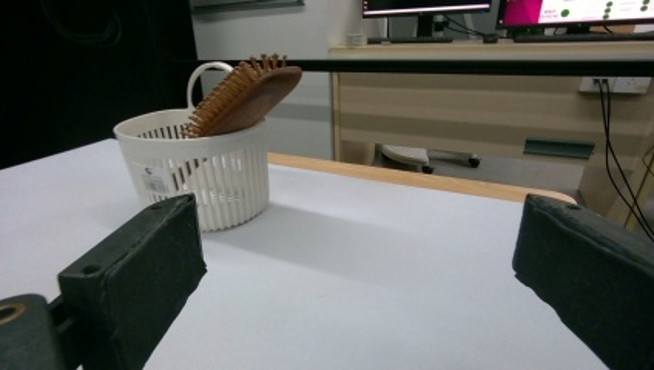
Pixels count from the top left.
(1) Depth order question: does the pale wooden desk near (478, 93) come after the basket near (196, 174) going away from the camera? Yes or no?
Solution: yes
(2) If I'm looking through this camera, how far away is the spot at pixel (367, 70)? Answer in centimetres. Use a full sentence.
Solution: The camera is separated from the spot at pixel (367, 70) by 110.0 cm.
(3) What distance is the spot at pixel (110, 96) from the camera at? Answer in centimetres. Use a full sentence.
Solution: The camera is separated from the spot at pixel (110, 96) by 145.4 cm.
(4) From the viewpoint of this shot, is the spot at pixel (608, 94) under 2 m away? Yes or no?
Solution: yes
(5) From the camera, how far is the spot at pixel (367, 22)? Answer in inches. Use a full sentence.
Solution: Looking through the camera, the spot at pixel (367, 22) is about 71.6 in away.
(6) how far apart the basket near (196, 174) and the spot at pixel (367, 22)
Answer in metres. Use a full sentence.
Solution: Measured in 3D, the distance from the basket near (196, 174) to the spot at pixel (367, 22) is 1.779 m.
